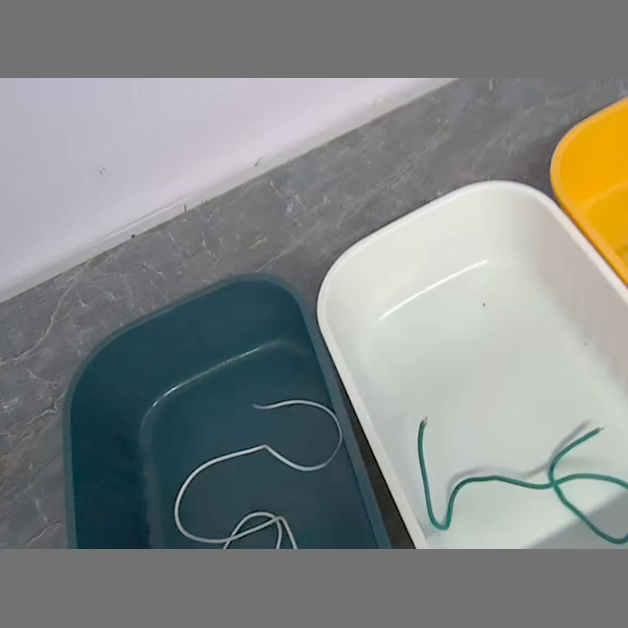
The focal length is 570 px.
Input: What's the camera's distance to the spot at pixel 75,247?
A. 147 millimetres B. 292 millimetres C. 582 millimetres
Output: C
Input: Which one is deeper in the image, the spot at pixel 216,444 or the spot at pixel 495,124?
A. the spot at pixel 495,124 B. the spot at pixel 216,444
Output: A
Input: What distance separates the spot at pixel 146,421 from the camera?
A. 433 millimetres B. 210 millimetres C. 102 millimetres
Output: A
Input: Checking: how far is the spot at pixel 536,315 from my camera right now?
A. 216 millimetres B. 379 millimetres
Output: B
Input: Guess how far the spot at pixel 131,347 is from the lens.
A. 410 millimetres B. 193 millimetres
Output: A
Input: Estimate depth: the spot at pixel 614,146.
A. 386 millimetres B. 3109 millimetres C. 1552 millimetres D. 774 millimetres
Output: A
